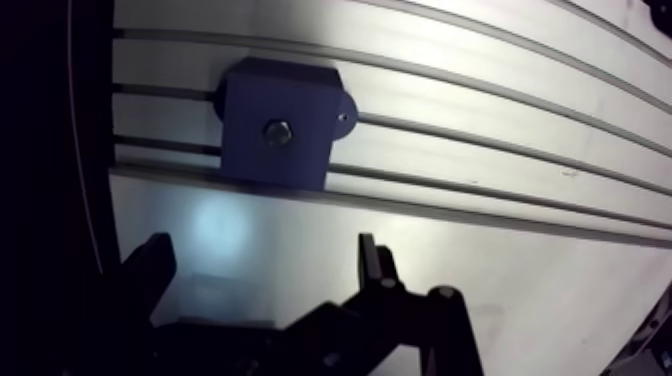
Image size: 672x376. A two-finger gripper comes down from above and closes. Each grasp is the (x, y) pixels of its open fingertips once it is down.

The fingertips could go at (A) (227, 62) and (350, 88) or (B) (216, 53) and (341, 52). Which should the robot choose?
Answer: A

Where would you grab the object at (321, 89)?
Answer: [[221, 111], [342, 129]]

